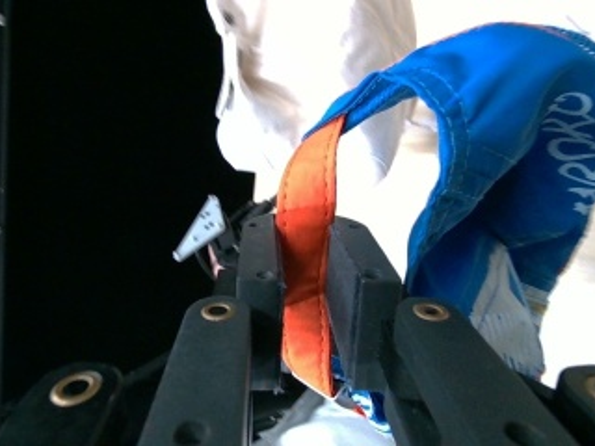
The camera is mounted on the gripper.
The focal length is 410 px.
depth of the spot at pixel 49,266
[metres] Roughly 1.128 m.
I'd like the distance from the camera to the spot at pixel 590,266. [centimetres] It's about 32.6 cm away.
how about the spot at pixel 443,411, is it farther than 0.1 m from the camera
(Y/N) N.
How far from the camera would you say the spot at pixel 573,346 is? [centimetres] Somewhere near 33.4 cm.
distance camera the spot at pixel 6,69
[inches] About 39.2 in.
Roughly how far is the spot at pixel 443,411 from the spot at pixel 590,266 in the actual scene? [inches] ~13.4 in
